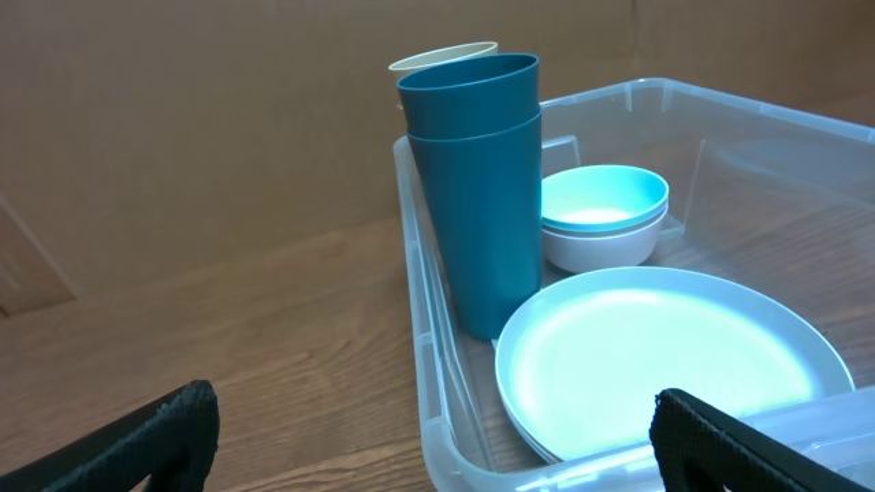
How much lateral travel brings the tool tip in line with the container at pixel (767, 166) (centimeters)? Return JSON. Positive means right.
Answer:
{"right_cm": 24.4}
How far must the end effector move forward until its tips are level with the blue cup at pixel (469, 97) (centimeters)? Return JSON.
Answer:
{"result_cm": 18.4}
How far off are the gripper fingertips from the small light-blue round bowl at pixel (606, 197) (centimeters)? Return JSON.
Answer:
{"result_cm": 38.7}
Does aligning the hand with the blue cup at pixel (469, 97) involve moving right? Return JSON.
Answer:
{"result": true}
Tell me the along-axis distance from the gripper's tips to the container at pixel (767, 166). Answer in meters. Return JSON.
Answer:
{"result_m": 0.250}
